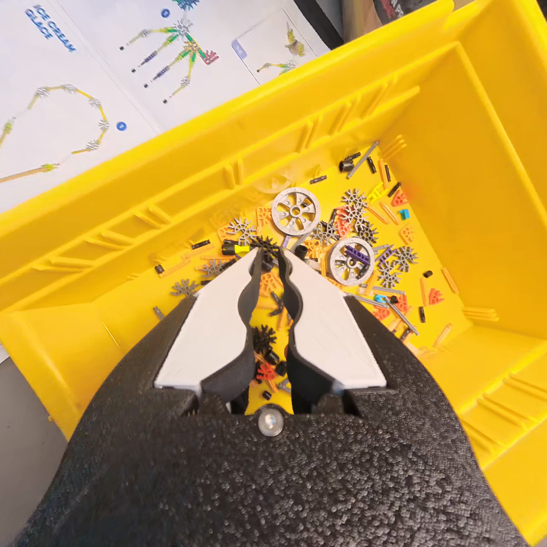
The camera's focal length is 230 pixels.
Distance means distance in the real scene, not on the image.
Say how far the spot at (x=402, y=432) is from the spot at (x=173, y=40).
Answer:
~26.5 centimetres
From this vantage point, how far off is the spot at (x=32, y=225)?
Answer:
~7.9 centimetres
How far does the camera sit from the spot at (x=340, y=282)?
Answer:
~18.0 centimetres
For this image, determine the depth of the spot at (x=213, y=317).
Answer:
~8.4 centimetres
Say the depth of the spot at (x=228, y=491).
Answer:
~4.2 centimetres
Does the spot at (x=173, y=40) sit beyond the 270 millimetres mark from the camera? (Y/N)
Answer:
N
